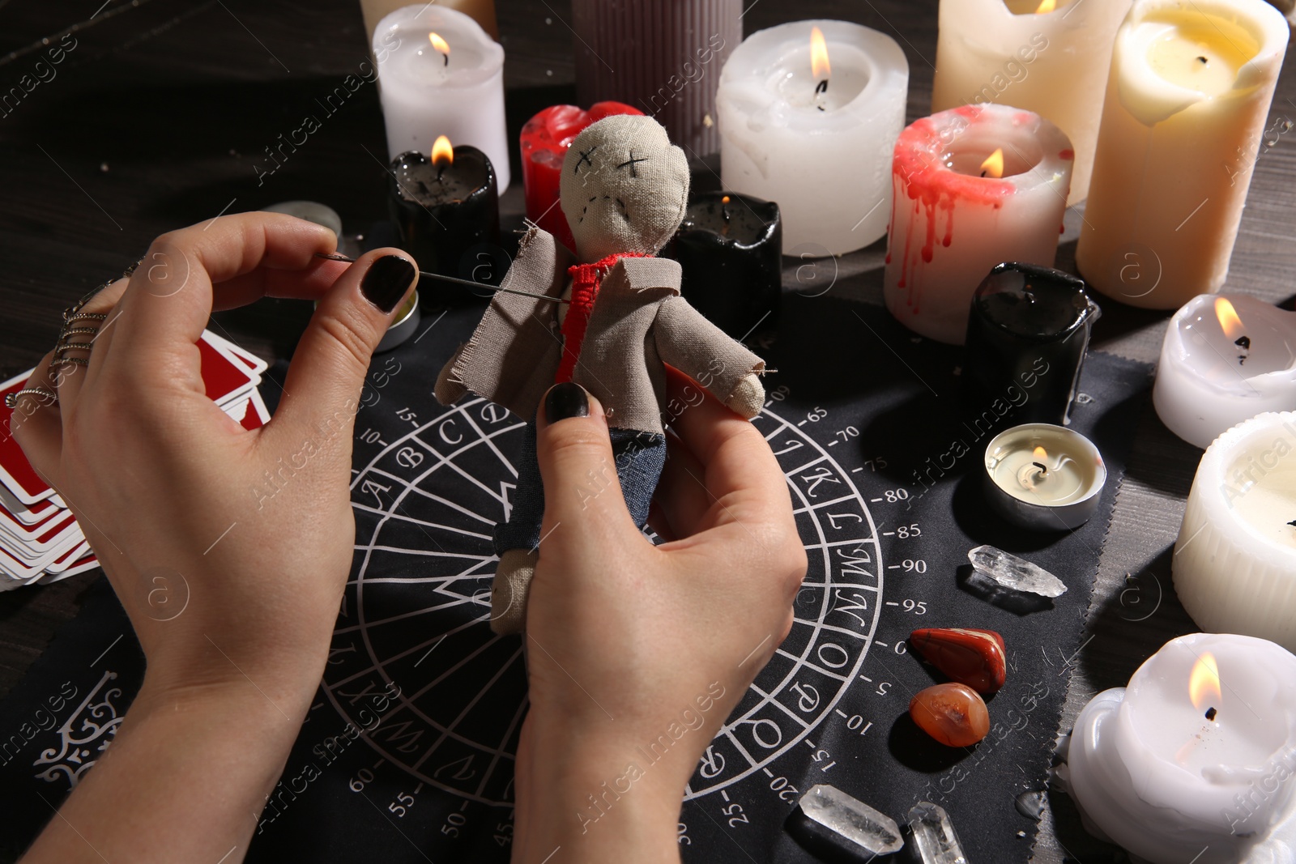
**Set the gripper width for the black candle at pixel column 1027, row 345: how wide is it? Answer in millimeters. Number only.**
37

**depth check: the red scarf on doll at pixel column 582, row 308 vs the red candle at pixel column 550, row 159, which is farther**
red candle

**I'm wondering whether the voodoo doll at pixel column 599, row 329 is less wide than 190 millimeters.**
yes

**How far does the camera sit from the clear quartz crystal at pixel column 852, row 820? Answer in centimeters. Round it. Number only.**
47

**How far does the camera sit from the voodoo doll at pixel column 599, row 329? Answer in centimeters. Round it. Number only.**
47

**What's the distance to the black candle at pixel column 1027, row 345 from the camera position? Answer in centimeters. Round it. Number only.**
54

